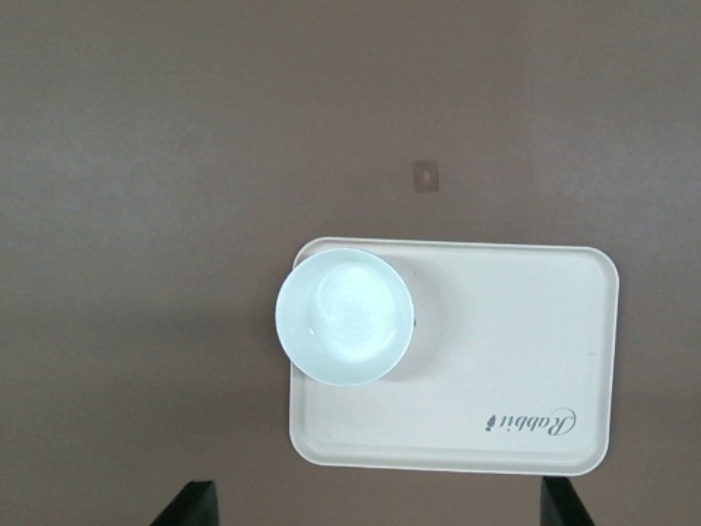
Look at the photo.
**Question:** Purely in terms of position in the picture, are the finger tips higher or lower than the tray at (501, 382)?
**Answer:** lower

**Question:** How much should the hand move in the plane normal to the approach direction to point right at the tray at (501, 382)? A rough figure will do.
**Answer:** 9 cm to the right and 7 cm down

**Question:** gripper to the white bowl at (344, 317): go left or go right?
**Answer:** left

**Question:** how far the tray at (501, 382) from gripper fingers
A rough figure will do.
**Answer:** 37 cm

